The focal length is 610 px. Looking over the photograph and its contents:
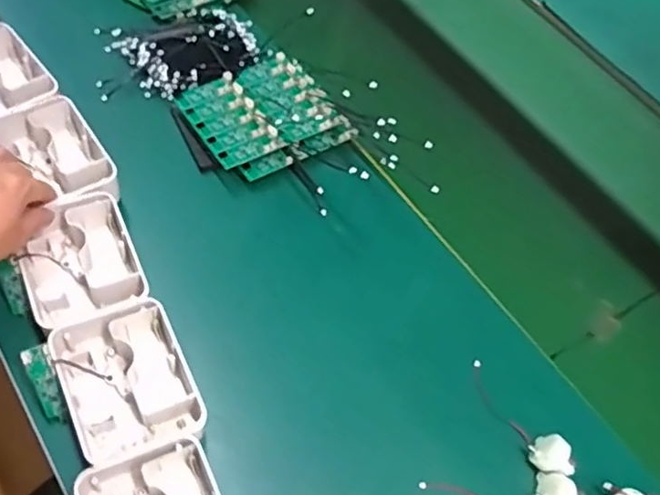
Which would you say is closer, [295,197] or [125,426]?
[125,426]

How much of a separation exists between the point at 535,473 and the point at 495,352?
0.12m

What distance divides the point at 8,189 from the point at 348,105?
339 mm

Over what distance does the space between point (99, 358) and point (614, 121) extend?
0.70 metres

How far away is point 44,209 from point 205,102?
22.4cm

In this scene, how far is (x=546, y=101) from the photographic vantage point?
2.775ft

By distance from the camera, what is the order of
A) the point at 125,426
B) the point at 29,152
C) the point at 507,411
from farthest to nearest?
1. the point at 29,152
2. the point at 507,411
3. the point at 125,426

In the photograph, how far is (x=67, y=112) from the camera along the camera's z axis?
0.65 metres

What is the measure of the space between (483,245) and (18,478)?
2.380 ft

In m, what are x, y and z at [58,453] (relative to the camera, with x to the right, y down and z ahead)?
(-0.225, 0.169, 0.462)

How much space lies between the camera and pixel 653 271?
69.8 cm

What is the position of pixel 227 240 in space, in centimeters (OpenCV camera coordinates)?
(-11.2, -0.5, 64.2)

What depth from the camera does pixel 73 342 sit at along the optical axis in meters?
0.51

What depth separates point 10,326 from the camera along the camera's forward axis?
519mm

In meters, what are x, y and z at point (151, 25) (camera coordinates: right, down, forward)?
(-0.223, -0.266, 0.768)

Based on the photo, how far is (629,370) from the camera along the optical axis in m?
0.64

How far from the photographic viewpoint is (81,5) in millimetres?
785

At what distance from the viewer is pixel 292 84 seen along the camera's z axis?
71.6 centimetres

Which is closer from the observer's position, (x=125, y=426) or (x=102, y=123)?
(x=125, y=426)

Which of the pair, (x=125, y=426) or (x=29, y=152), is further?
(x=29, y=152)

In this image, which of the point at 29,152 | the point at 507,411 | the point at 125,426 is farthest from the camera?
the point at 29,152

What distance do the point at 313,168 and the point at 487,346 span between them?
25.6 cm

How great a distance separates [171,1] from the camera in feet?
2.58
